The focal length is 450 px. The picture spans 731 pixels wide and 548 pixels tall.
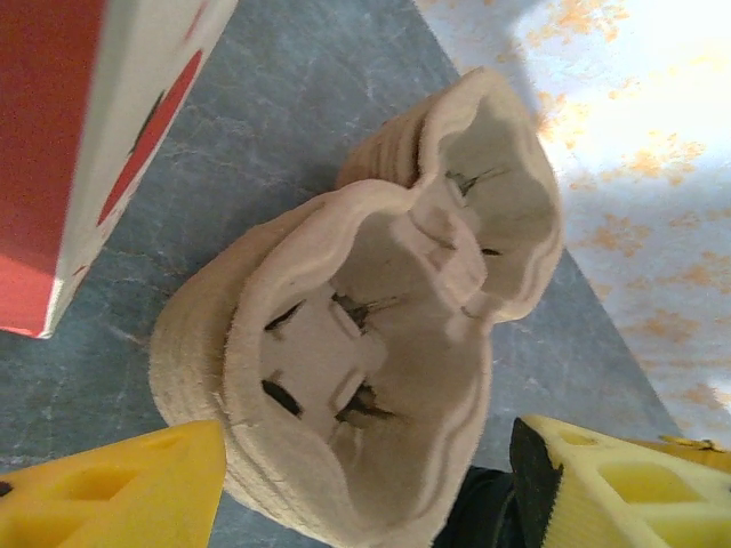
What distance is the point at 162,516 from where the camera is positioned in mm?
69

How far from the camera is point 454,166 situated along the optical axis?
0.248 metres

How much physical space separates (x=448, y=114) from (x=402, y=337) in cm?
9.7

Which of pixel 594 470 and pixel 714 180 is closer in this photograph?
pixel 594 470

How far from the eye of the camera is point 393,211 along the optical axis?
169mm

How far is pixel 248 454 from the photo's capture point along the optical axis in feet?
0.388

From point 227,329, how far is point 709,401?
670 millimetres

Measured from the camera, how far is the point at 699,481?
6.4 cm

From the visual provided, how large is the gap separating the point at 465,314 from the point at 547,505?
0.389 ft

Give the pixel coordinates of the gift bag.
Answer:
(69, 150)

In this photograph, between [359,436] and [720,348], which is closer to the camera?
[359,436]

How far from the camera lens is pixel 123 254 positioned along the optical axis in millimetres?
188

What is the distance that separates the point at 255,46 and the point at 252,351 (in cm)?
19.7

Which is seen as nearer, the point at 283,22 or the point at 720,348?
the point at 283,22

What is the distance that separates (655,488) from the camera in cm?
6.9

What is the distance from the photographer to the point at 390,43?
0.318 metres

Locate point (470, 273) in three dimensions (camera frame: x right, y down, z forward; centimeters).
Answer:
(4.5, -0.1, 18.6)

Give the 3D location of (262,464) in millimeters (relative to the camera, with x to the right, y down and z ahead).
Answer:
(-26, 49, 117)
